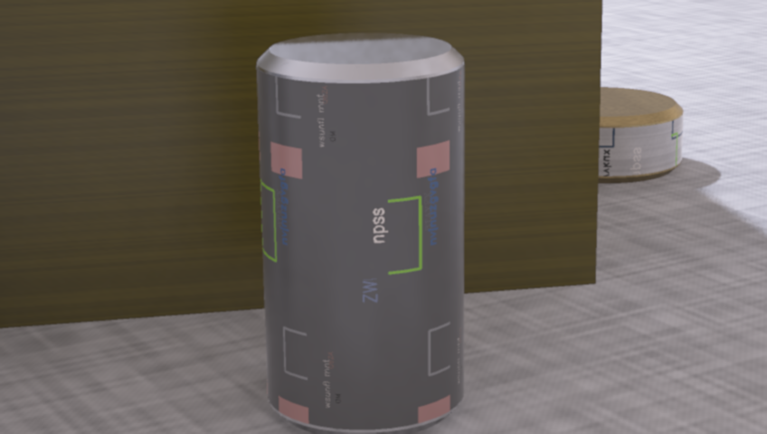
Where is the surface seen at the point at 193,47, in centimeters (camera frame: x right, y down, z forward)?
(-7.2, -6.4, 61.3)

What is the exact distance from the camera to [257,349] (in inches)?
23.68

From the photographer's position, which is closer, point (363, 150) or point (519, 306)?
point (363, 150)

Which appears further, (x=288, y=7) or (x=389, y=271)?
(x=288, y=7)

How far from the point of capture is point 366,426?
51.5 cm

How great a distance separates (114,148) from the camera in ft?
2.024

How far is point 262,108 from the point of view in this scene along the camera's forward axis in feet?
1.668

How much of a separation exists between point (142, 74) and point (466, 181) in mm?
135

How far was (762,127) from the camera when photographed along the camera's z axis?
37.40 inches

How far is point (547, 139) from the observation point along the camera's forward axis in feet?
2.133

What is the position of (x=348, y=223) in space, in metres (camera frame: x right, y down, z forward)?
(-0.011, 0.002, 0.497)

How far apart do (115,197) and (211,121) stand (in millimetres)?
47

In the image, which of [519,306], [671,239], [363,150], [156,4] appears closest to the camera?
[363,150]

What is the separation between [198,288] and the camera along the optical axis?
2.094ft

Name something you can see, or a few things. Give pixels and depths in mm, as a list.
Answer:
- can [363, 231]: 498 mm

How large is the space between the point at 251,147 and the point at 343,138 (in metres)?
0.143

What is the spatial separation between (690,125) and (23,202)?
0.469m

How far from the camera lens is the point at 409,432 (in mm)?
523
